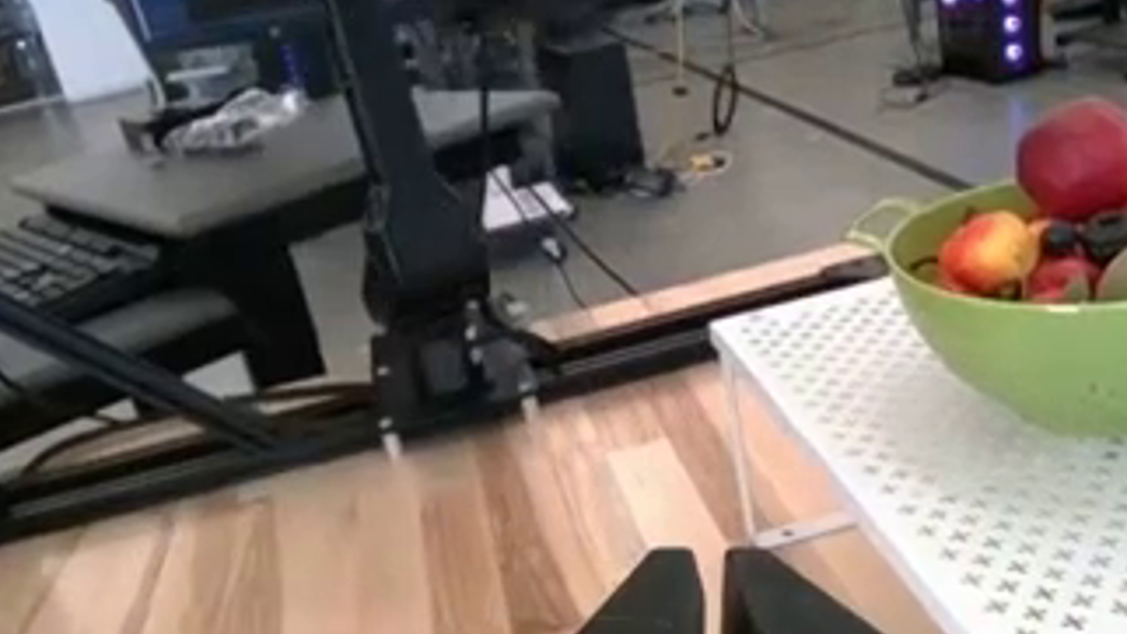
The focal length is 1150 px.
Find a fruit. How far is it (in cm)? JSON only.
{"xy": [1086, 155], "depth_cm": 43.8}
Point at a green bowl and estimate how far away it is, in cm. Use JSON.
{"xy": [1097, 366], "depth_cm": 37.9}
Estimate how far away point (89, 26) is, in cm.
451.8
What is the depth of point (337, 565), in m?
0.724
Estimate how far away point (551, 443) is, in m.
0.825
